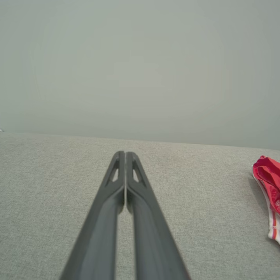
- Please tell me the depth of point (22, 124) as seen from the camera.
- approximately 78.0 centimetres
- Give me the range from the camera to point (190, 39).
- approximately 57.4 centimetres
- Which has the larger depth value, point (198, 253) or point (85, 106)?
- point (85, 106)
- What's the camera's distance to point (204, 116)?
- approximately 68.2 centimetres
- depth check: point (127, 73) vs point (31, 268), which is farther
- point (127, 73)
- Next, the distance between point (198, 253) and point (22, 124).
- approximately 82.2 centimetres
